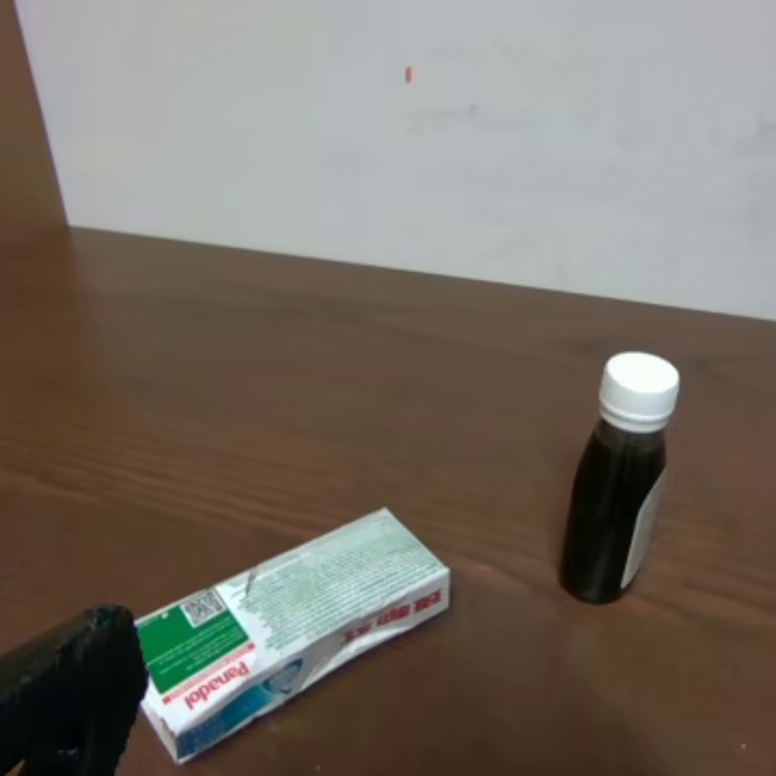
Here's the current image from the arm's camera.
[INFO] the white cap offset from gripper (L/R): right by 0.069 meters
[INFO] gripper tip distance to the white-and-green Panadol box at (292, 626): 0.186 meters
[INFO] TCP approach offset of the white cap: 0.169 meters
